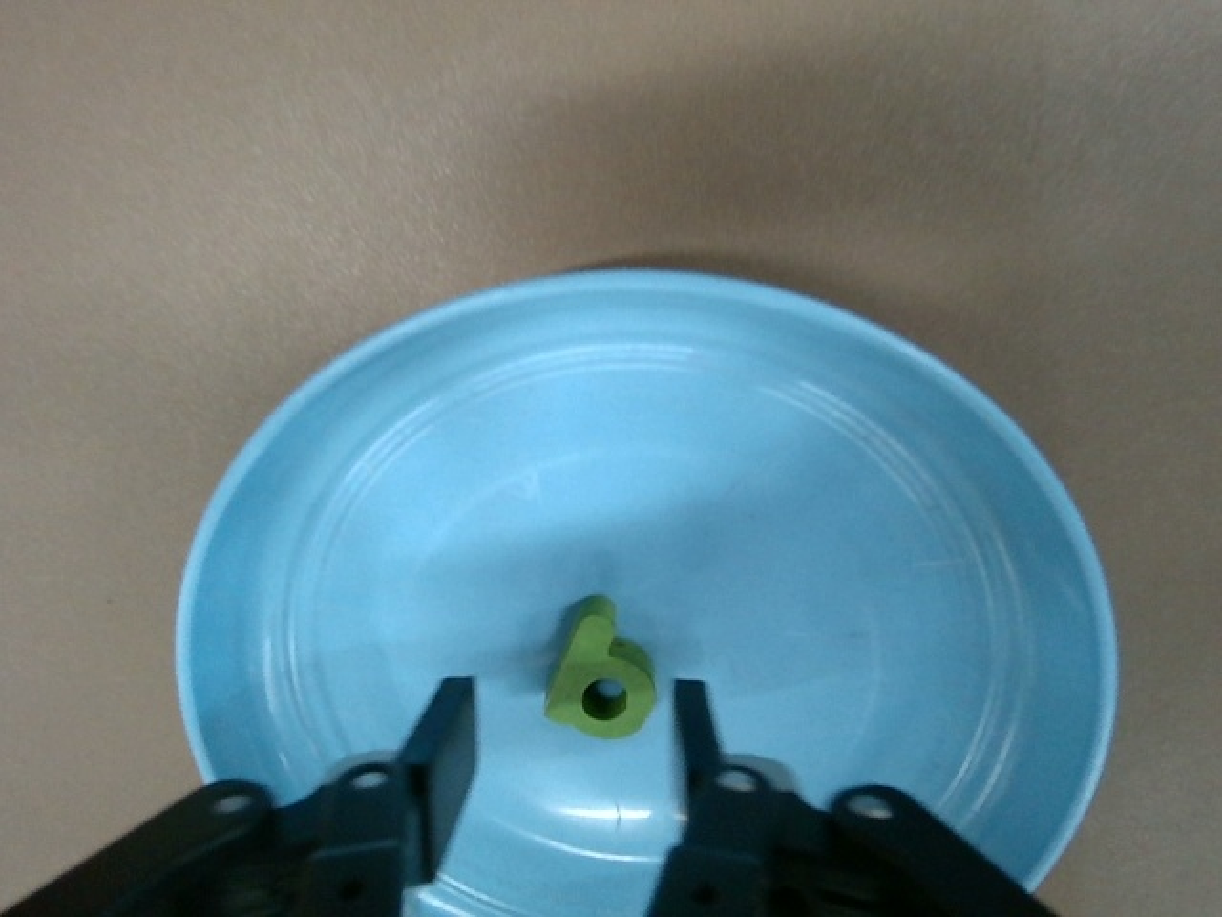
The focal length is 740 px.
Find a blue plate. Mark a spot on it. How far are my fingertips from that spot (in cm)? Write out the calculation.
Where the fingertips would meet: pixel (570, 746), depth: about 16.4 cm
Blue plate: pixel (825, 533), depth: about 16.2 cm
Ahead = object depth - fingertip depth = 16.2 - 16.4 = -0.2 cm
Right of the fingertips: about 5.6 cm
Down from the fingertips: about -4.7 cm
Total distance = sqrt(ahead^2 + right^2 + down^2) = sqrt((-0.2)^2 + 5.6^2 + (-4.7)^2) = 7.3 cm
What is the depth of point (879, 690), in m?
0.175
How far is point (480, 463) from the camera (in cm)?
16.0
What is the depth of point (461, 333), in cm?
13.6
